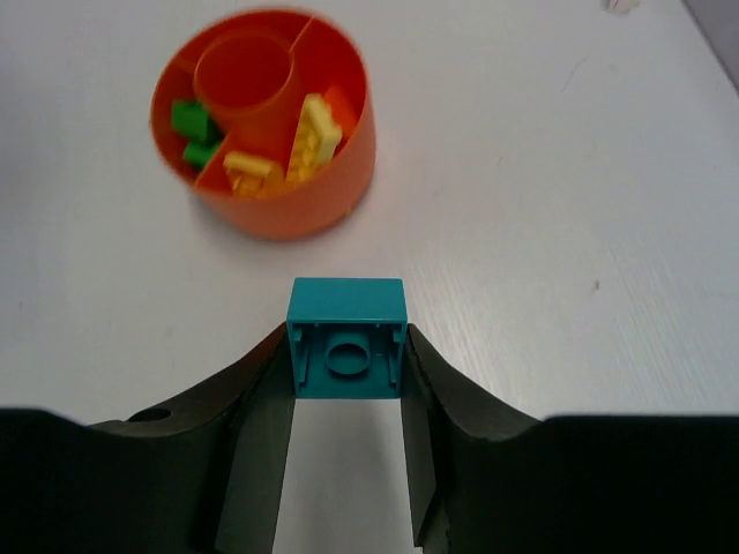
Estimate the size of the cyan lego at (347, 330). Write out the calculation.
True span ≈ 3.4 cm
Opposite edges: (347, 279), (347, 397)
Span in pixels = 397 - 279 = 118 px
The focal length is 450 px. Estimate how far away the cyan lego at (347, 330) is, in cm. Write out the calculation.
Depth = focal length · true span / span in pixels = 450 · 3.4 / 118 = 13.0 cm
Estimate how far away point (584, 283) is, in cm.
33.6
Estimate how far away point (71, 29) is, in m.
0.46
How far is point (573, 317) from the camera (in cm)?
33.0
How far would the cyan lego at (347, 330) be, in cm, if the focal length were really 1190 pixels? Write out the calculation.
Depth = focal length · true span / span in pixels = 1190 · 3.4 / 118 = 34.3 cm
